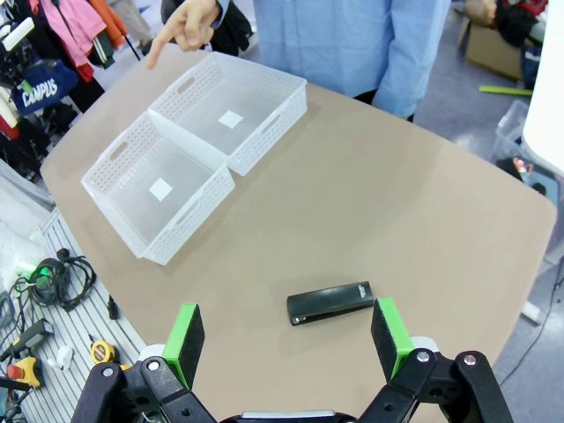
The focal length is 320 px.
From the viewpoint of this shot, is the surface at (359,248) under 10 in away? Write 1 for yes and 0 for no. 0
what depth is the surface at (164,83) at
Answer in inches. 31.5
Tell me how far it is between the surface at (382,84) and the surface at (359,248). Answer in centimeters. 35.5
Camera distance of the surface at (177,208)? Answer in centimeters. 58.1
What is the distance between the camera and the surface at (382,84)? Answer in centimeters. 59.5
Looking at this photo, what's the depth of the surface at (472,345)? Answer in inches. 14.2
